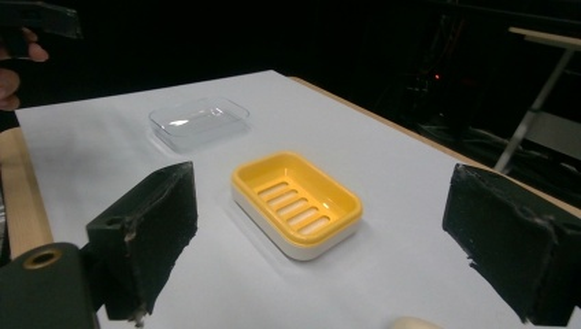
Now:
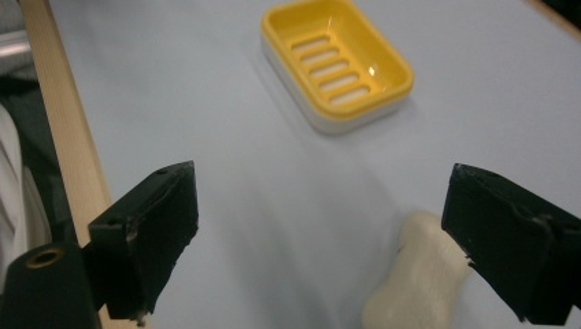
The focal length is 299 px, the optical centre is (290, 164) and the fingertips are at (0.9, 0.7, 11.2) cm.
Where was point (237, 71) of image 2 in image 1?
[213, 219]
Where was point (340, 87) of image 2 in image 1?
[304, 219]
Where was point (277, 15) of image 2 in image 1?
[244, 170]
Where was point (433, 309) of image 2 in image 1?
out of view
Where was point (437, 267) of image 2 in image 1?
out of view
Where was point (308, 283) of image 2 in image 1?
out of view
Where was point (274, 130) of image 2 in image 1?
[253, 266]
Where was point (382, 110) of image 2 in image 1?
[344, 233]
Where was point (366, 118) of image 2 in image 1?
[332, 242]
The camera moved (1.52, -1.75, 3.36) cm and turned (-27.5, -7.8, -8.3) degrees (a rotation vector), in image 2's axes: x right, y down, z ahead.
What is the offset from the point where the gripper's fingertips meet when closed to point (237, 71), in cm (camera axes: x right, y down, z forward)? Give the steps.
In image 1: (213, 219)
Lens distortion: small
Corrected for the turn = (213, 219) rotated by (27.5, 7.8, 8.3) degrees = (257, 64)
Parallax in x = 257 - 237 = 20 px
Pixels from centre = 257 - 290 = -33 px
Depth = (focal length * move right - pixels from centre * move ahead) / parallax = (299 * 1.52 - (-33) * 3.36) / 20 = (454.48 - (-110.88)) / 20 = 565.36 / 20 = 28.3 cm
Right of the camera = (x - centre x) * depth / focal length = (237 - 290) * 28.3 / 299 = -5.0 cm
Down from the camera = (y - centre y) * depth / focal length = (71 - 164) * 28.3 / 299 = -8.8 cm
From the fingertips = (right, down, depth) - fingertips = (-5.0, -8.8, 28.3) - (0.9, 0.7, 11.2) = (-5.9, -9.5, 17.1) cm
Between the fingers? no
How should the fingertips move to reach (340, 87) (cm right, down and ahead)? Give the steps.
In image 1: (304, 219)
Lens distortion: small, but the shift is too small to rely on once the turn is undone
Depth: about 26.4 cm
Right of the camera = (x - centre x) * depth / focal length = (340 - 290) * 26.4 / 299 = 4.4 cm
Down from the camera = (y - centre y) * depth / focal length = (87 - 164) * 26.4 / 299 = -6.8 cm
From the fingertips = (right, down, depth) - fingertips = (4.4, -6.8, 26.4) - (0.9, 0.7, 11.2) = (3.5, -7.5, 15.2) cm
Between the fingers? no
